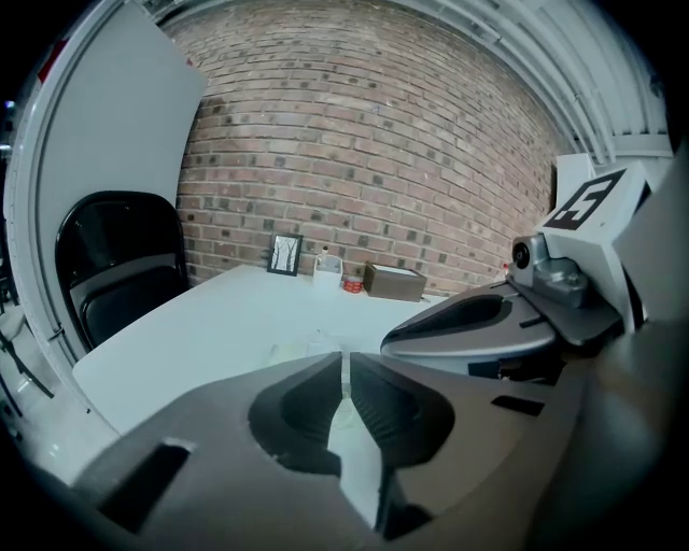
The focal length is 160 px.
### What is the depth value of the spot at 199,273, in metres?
0.576 m

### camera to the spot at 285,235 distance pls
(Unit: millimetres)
564 mm

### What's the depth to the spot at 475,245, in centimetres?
65.9 cm

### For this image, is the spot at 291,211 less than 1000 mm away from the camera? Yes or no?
Yes

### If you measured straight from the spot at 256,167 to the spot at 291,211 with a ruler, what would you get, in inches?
8.6 in

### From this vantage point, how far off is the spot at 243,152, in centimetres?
46.6 cm

